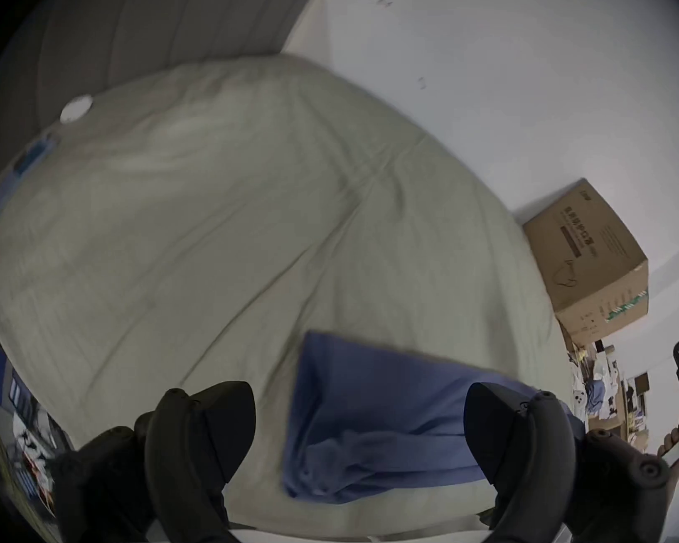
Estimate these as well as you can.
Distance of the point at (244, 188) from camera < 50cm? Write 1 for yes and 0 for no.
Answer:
1
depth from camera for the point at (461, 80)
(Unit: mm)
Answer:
Looks like 675mm.
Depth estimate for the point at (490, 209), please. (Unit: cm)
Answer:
It's 74.7cm away.
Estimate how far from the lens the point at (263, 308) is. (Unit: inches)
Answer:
It's 7.8in away.
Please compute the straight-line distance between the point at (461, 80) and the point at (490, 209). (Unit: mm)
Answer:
Estimated: 572mm.
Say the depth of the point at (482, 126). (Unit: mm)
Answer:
Maybe 793mm.
